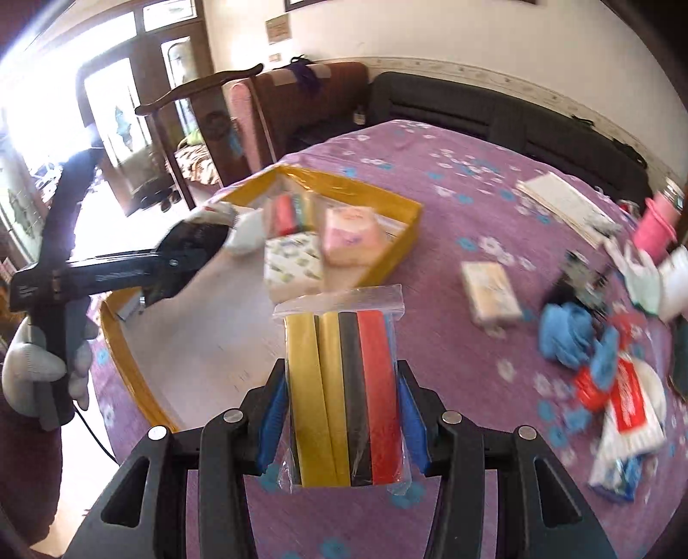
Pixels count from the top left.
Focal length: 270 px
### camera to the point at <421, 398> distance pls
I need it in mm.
85mm

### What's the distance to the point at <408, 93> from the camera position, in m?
1.203m

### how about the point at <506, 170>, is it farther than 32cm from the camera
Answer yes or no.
Yes

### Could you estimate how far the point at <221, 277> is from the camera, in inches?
10.7in

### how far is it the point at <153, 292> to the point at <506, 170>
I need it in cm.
61.5cm

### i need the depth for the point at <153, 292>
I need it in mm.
191mm

